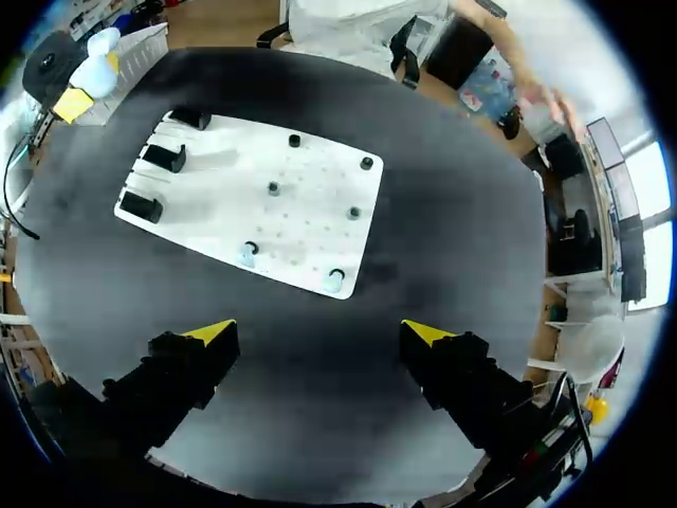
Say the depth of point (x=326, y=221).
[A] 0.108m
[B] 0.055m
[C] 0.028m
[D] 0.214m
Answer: [D] 0.214m
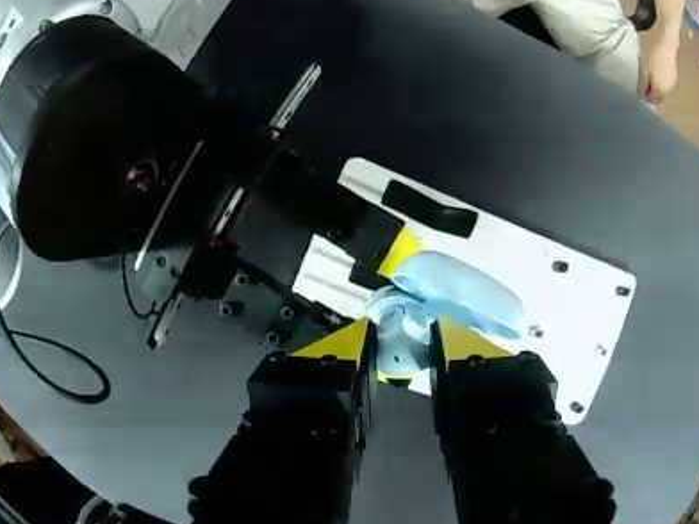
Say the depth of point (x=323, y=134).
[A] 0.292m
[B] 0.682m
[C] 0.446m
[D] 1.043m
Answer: [A] 0.292m
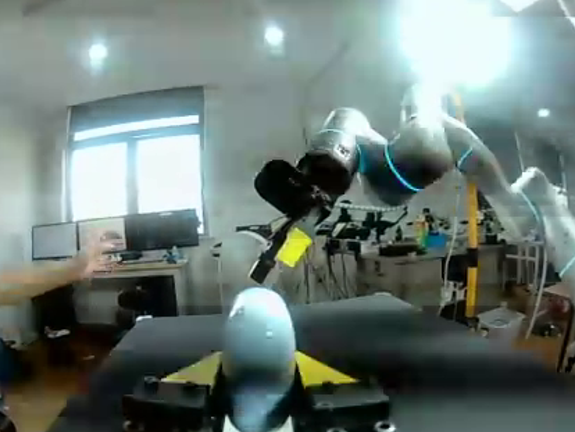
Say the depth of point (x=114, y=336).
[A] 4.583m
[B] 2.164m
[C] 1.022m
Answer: [B] 2.164m
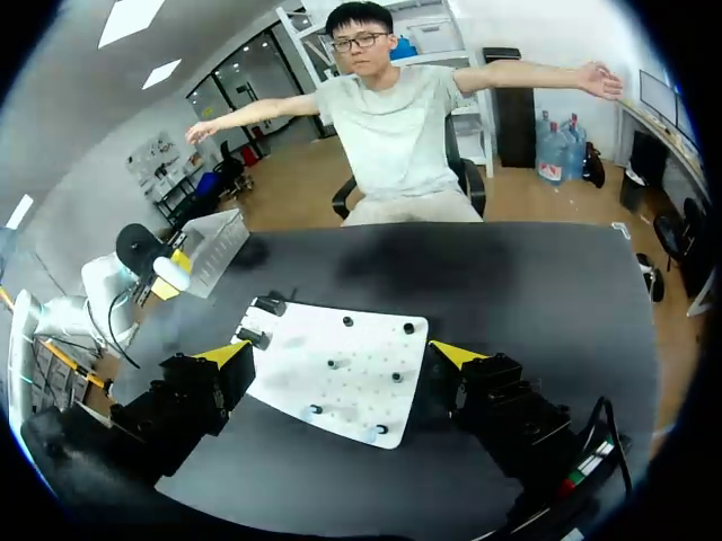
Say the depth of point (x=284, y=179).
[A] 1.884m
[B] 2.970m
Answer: [B] 2.970m
